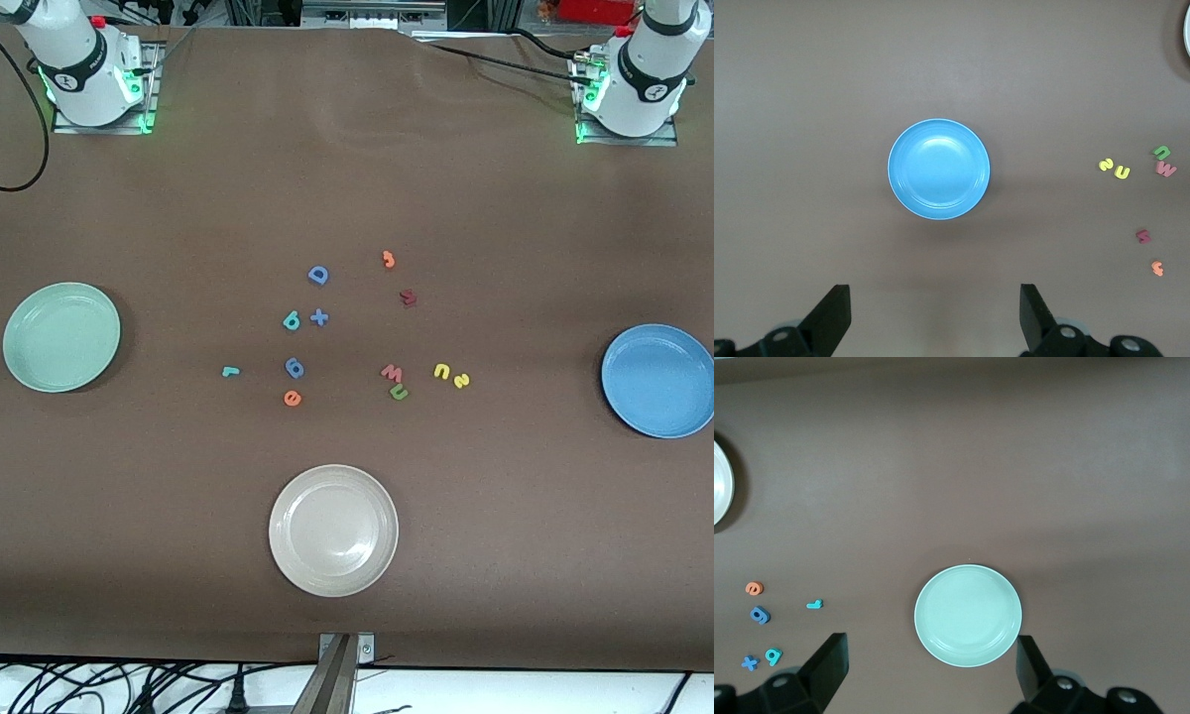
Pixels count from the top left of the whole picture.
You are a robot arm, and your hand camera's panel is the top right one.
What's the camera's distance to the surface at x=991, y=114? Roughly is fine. 0.55 m
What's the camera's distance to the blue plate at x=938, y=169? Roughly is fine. 0.57 m
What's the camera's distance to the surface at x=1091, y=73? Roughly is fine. 0.53 m
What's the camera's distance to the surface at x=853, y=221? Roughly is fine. 0.61 m
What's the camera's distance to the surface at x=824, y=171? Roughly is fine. 0.59 m
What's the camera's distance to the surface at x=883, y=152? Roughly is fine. 0.58 m
